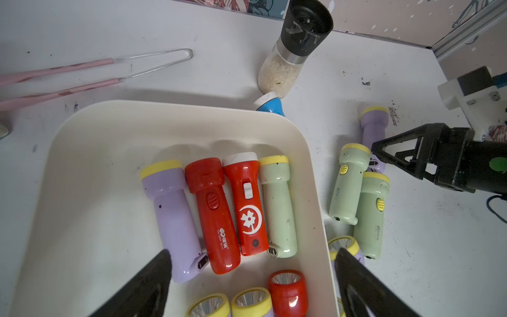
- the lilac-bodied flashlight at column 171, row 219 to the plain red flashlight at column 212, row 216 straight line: 4 centimeters.
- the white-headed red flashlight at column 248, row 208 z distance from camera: 22 centimeters.
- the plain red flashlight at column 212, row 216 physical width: 3 centimeters.
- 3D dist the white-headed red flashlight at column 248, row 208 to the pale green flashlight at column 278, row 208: 4 centimeters.
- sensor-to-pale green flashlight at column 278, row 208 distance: 23 centimeters.
